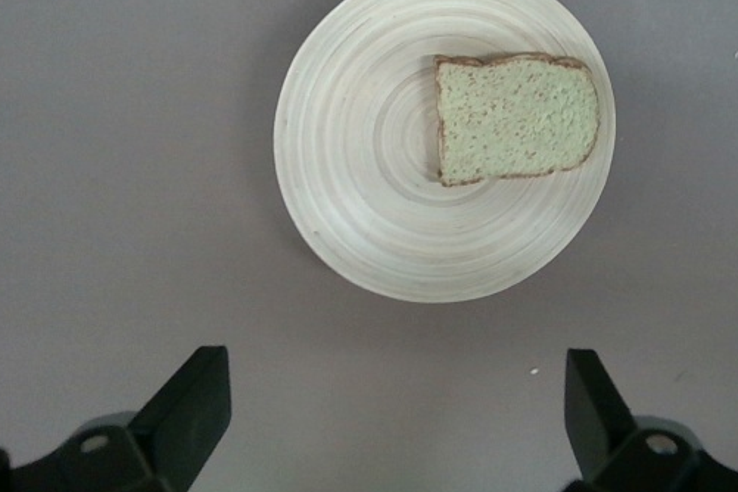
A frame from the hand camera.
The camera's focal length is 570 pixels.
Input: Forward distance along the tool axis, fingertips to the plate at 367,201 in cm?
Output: 35.9
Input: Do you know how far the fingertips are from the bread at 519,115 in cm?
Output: 36.5
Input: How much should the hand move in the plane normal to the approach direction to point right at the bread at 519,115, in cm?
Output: right by 8.5, up by 7.7
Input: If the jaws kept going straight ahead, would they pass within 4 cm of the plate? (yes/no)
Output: no
